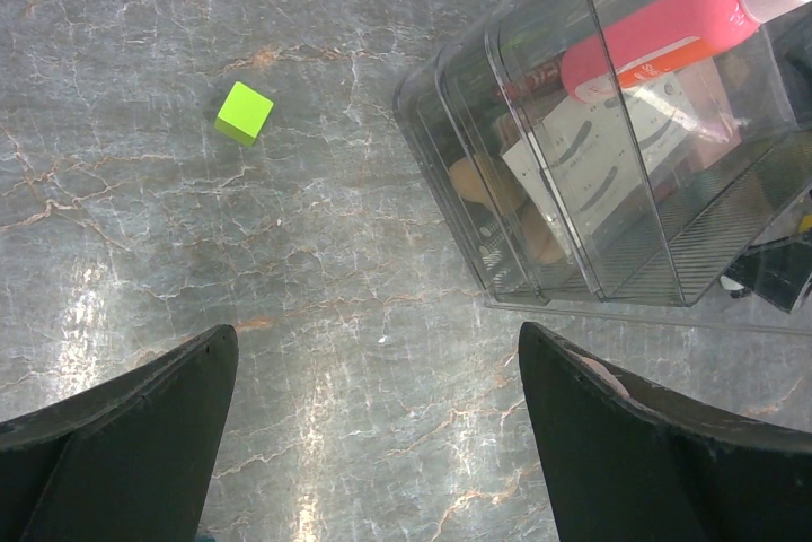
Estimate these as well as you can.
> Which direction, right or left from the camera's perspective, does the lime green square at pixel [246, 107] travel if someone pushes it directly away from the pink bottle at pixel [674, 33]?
left
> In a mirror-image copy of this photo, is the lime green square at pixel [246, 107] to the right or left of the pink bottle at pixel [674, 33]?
right
